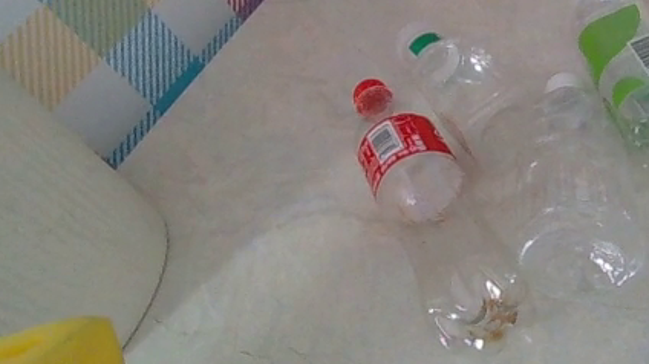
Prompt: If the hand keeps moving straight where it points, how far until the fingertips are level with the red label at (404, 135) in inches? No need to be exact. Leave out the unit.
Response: 11

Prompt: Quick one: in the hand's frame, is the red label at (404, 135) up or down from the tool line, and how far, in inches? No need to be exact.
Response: down by 5

